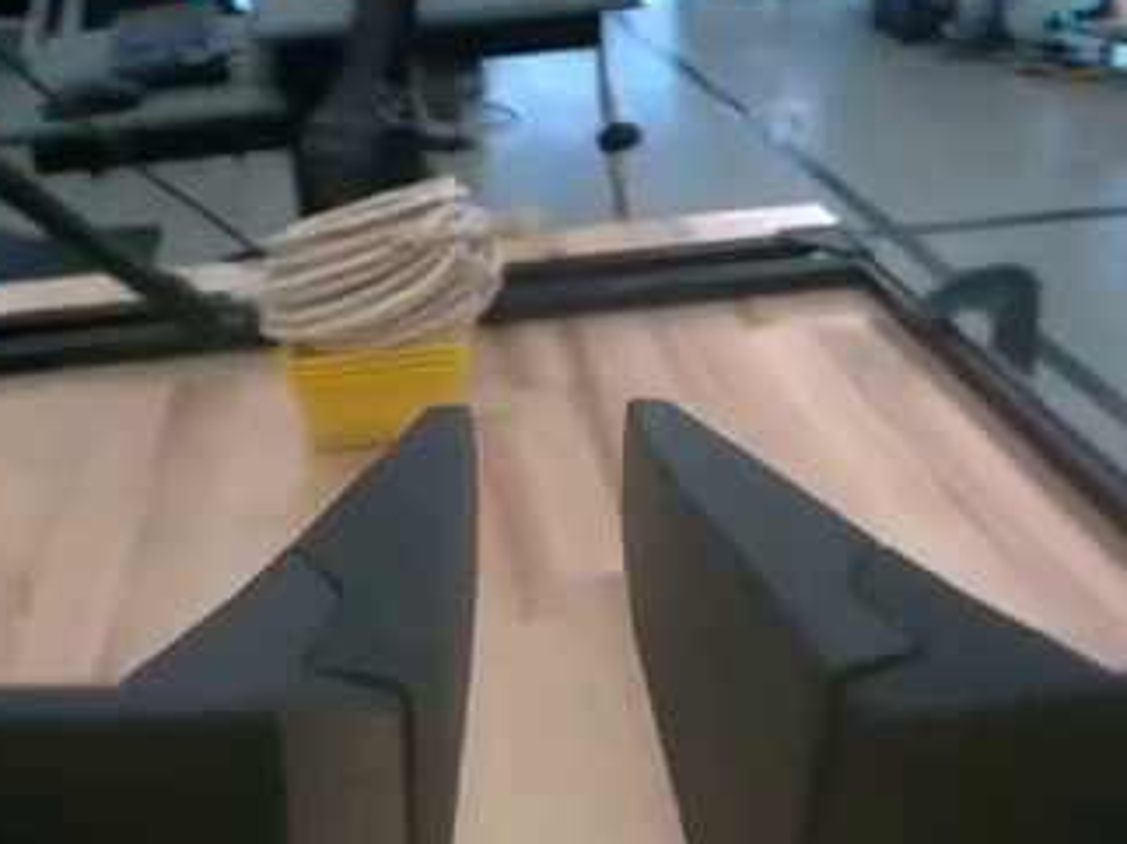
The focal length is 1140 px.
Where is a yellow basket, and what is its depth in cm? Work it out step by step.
Position in the image: (365, 393)
Opposite edges: (297, 400), (464, 390)
Apparent span = √((464 − 297)² + (400 − 390)²) = 167 px
Real span ≈ 10.4 cm
Distance from the camera = focal length × real span ÷ apparent span = 1140 × 10.4 ÷ 167 = 71.0 cm
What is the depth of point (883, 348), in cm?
79.8
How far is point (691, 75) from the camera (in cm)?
495.4
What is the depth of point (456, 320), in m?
0.691
